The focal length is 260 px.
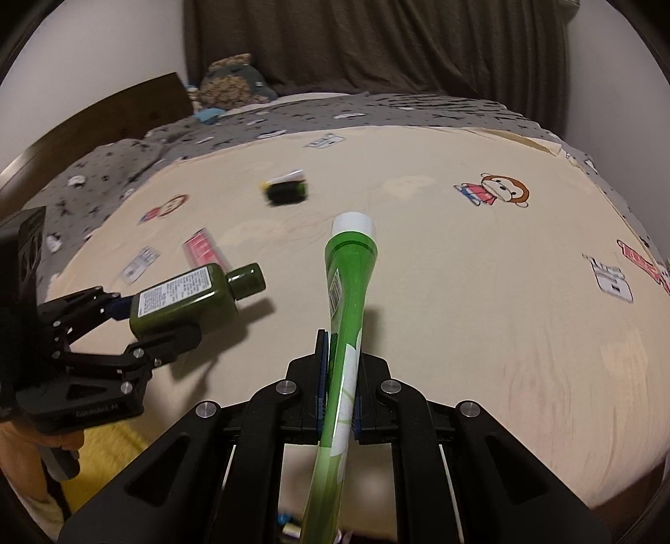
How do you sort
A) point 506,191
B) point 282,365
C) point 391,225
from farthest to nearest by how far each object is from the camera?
point 506,191
point 391,225
point 282,365

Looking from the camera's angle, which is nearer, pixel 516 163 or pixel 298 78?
pixel 516 163

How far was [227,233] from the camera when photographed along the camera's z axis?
303 millimetres

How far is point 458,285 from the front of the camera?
196 millimetres

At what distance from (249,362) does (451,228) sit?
229 millimetres

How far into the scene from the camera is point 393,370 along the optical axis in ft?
0.517

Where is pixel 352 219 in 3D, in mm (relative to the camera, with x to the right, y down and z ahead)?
(9, -29, 132)

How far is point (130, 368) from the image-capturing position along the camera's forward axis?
0.100m

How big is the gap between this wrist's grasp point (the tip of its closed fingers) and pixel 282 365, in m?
0.064

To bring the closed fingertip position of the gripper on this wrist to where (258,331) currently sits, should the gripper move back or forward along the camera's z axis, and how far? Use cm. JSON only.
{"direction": "forward", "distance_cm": 6.7}

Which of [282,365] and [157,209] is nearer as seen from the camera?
[282,365]

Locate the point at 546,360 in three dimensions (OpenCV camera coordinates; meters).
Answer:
(0.153, 0.061, 0.132)

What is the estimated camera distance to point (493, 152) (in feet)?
1.246

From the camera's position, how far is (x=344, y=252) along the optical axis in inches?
4.66

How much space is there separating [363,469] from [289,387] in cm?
9.2

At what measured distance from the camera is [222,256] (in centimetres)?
27.2

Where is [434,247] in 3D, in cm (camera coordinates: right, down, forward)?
(9.6, -2.7, 23.3)

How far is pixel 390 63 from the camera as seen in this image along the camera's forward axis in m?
1.065

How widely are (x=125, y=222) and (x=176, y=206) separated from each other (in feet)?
0.575

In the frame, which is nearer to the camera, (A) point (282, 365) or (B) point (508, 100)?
(A) point (282, 365)

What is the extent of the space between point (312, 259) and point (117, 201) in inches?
32.55

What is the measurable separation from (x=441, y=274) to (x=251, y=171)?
40.0 cm

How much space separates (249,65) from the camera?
4.037 feet

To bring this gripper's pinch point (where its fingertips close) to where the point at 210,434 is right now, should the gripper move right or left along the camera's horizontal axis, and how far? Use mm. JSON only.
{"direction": "left", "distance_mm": 35}

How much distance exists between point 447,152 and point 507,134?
0.223m

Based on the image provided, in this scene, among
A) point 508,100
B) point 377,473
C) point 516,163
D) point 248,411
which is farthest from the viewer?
point 508,100

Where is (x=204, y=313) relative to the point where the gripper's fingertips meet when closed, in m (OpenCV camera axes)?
(-0.087, -0.011, 0.025)
